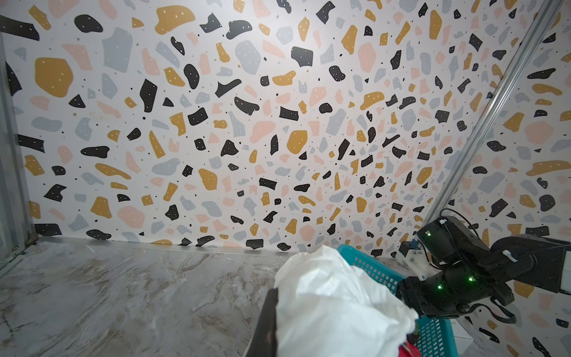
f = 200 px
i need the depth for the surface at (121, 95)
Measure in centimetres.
40.6 cm
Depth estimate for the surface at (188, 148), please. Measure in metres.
0.481 m
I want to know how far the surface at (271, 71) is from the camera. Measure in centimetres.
46.6 cm
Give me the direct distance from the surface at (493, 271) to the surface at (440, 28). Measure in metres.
0.576 m
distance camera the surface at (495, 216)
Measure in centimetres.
63.9 cm
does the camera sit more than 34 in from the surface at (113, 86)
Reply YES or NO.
NO
